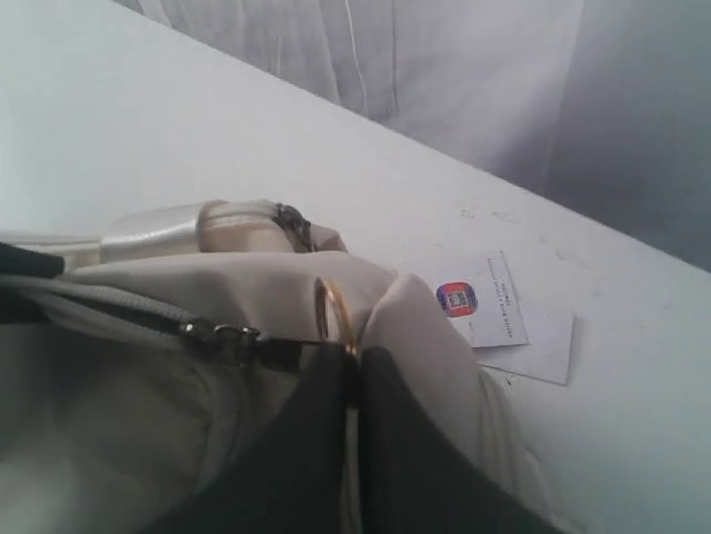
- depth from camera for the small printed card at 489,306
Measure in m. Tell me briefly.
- The small printed card at 489,306 is at a depth of 0.34 m.
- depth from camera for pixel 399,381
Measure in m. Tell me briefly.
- Pixel 399,381 is at a depth of 0.10 m.
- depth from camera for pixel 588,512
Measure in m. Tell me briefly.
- Pixel 588,512 is at a depth of 0.28 m.
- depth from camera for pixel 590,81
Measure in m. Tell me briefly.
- Pixel 590,81 is at a depth of 0.39 m.
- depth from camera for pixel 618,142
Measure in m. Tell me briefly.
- Pixel 618,142 is at a depth of 0.41 m.
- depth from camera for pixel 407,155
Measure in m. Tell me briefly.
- Pixel 407,155 is at a depth of 0.42 m.
